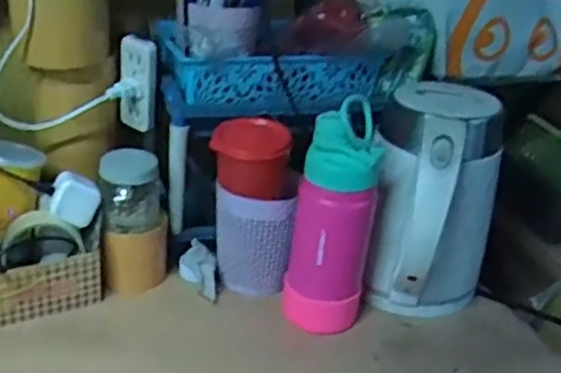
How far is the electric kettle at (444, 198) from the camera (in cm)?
68.6
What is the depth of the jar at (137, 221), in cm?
72.6
